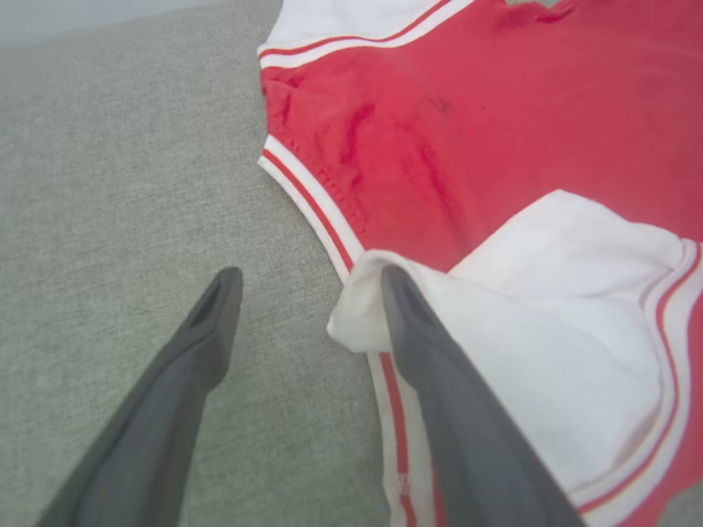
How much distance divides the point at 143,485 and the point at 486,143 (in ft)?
0.624

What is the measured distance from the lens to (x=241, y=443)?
0.389 ft

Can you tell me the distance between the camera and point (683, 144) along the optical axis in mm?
199

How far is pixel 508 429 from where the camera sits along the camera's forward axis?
6.3cm

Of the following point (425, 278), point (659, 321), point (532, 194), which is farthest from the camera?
point (532, 194)

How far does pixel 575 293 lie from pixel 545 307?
0.016 metres

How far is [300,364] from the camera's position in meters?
0.131

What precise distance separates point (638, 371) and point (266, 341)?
127 millimetres

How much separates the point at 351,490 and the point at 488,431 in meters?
0.074

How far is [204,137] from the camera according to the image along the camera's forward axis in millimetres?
180

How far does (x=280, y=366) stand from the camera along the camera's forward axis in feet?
0.427

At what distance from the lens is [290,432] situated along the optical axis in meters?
0.121

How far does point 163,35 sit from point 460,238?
9.83 inches

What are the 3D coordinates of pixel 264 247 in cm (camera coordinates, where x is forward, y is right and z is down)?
(15.1, -3.7, -0.7)

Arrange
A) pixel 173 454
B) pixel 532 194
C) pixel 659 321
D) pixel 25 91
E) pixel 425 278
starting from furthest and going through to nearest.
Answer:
pixel 25 91 → pixel 532 194 → pixel 659 321 → pixel 425 278 → pixel 173 454

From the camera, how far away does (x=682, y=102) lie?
0.709 ft

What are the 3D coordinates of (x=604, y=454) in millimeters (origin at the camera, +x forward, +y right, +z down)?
(108, 74, 56)

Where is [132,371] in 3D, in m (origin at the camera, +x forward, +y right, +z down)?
(0.124, -0.078, 0.039)

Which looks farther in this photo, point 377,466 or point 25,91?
point 25,91

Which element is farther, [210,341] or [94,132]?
[94,132]

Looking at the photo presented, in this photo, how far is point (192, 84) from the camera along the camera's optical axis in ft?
0.666

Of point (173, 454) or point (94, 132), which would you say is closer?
point (173, 454)

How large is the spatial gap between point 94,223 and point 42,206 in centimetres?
3.2
